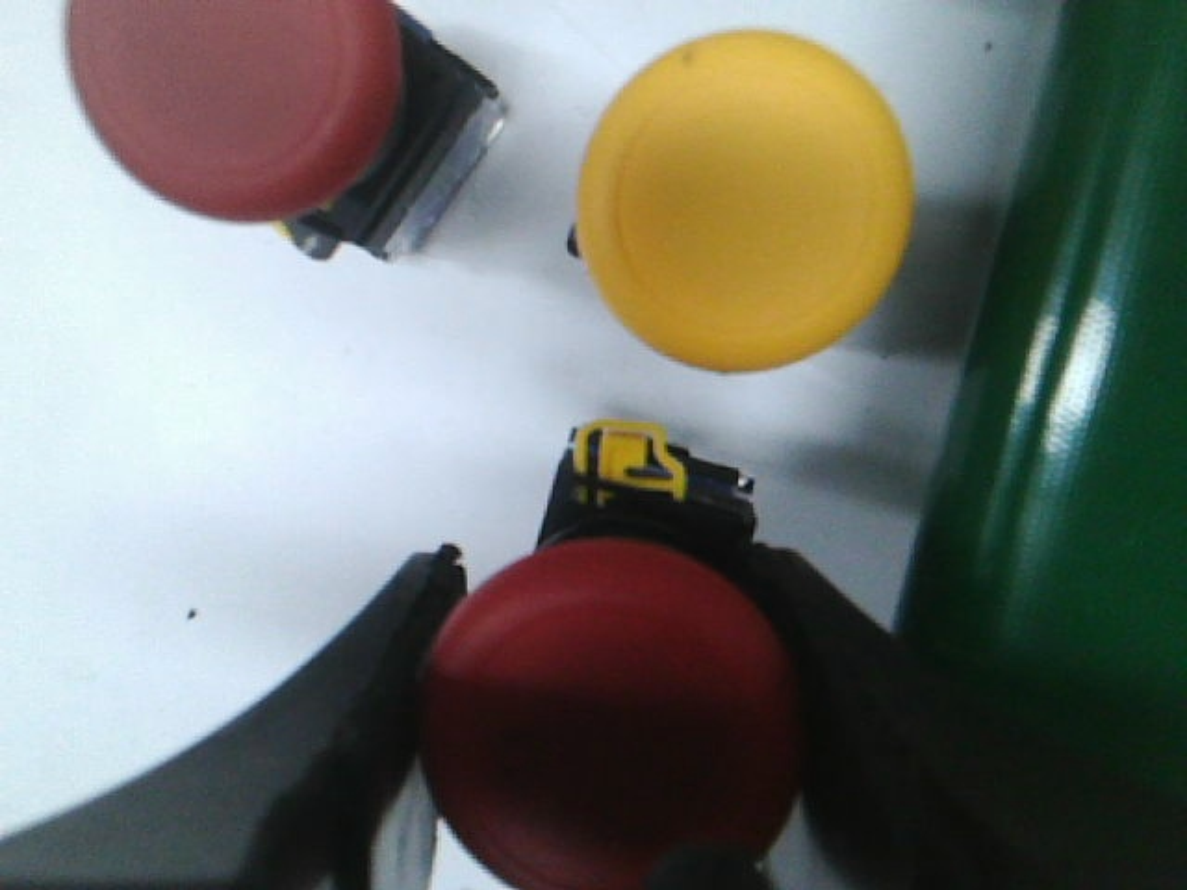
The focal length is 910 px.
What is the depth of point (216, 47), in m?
0.103
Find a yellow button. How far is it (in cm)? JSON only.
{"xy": [744, 195], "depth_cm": 10.3}
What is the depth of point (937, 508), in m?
0.122
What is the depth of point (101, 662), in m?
0.200
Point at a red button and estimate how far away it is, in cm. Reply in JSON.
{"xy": [245, 110], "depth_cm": 10.4}
